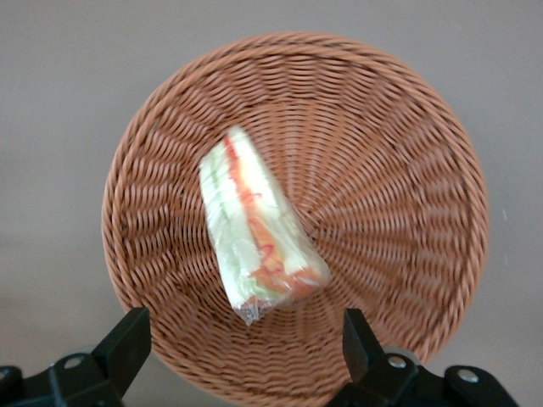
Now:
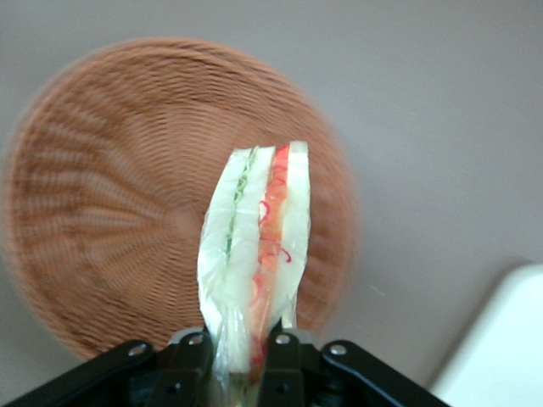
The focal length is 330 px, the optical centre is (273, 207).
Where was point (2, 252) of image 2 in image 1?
hidden
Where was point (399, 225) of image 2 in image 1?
[502, 142]
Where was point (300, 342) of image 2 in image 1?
on the gripper
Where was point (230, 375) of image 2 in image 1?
moved
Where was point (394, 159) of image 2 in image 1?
[470, 79]
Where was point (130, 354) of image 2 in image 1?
on the gripper
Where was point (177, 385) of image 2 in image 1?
on the gripper
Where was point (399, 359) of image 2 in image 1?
out of view
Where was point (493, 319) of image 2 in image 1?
out of view
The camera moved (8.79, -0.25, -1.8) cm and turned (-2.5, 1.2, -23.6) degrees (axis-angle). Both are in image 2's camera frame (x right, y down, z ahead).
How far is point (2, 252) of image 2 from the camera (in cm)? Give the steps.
In image 1: hidden, so can't triangulate
Depth by eye ≈ 33.8 cm
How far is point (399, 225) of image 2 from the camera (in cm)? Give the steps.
In image 1: (502, 142)
Lens distortion: small
With the camera's turn undone = (502, 142) rotated by (2.5, -1.2, 23.6) degrees = (502, 223)
Shift in x = 502 - 399 = 103 px
Pixels from centre = 502 - 273 = 229 px
Depth = (focal length × move right - pixels from centre × move ahead) / shift = (330 × 8.79 - 229 × (-1.8)) / 103 = (2900.7 - (-412.2)) / 103 = 3312.9 / 103 = 32.2 cm
